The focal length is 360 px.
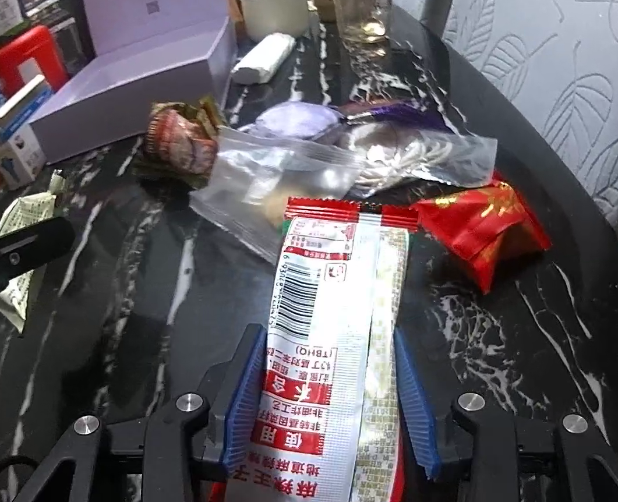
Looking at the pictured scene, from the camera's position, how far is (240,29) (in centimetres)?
45.5

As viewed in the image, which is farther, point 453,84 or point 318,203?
point 453,84

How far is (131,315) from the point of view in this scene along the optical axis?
179mm

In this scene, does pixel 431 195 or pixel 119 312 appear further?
pixel 431 195

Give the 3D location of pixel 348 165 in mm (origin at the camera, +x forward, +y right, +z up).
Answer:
(188, 21, 46)

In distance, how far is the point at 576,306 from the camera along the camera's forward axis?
145 millimetres

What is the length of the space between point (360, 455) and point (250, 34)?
1.726 feet

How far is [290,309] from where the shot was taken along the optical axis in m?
0.128

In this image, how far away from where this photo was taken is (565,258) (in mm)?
164

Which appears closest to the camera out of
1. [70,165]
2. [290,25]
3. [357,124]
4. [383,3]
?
[357,124]

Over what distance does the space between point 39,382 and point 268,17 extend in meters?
0.484

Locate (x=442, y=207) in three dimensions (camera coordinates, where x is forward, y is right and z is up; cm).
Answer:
(16.0, 6.3, 2.0)

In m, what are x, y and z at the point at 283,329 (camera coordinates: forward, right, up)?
(0.123, -0.009, -0.027)

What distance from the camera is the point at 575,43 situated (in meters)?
0.236

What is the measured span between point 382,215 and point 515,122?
207mm

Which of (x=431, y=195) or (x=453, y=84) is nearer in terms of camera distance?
(x=431, y=195)

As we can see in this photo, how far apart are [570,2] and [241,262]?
16.22 inches

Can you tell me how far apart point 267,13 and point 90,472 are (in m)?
0.514

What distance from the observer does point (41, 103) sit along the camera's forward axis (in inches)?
12.39

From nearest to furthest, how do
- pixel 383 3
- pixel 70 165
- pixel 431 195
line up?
pixel 431 195 < pixel 70 165 < pixel 383 3

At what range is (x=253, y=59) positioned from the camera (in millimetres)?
357

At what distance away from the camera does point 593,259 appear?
0.160 metres

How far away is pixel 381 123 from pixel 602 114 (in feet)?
0.665
